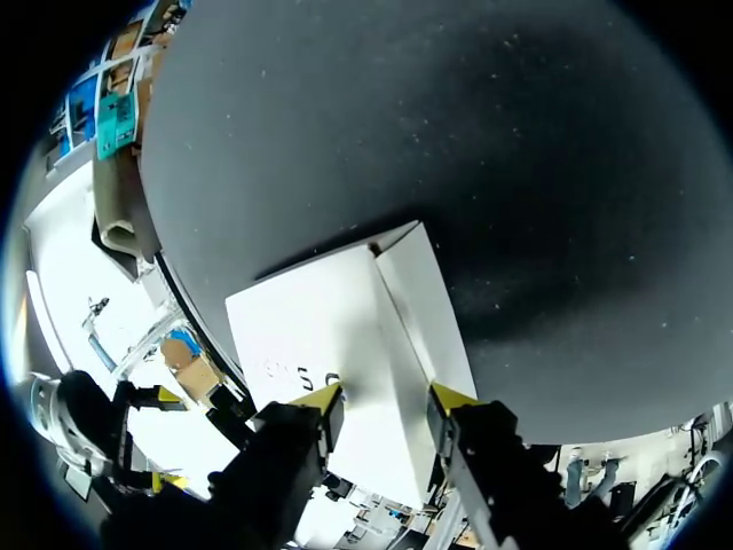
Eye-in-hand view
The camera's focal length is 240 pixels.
Is it the surface at (549, 425) or the lid located at (322, 332) that's farther from the camera?
surface at (549, 425)

The lid located at (322, 332) to the surface at (522, 180), how far? (Unit: cm) Number only.
11

How far is the surface at (199, 202) from me, looking through this camera? (Unit: cm) Number only.
21

How much further from the lens than the surface at (219, 185) is the surface at (241, 264)? (Unit: cm) Number only.
5

Determine whether the surface at (522, 180) is positioned farther from the camera than the surface at (537, 354).
No.

Now find how far the surface at (241, 264) is from the surface at (537, 354). (Unit: cm) Number only.
27

how far away is the surface at (396, 252) from the camera in this shot
(Unit: cm) Number only.
10

Based on this photo, what's the distance between the surface at (396, 252) and the surface at (219, 185)? (Unit: cm) Number only.
20

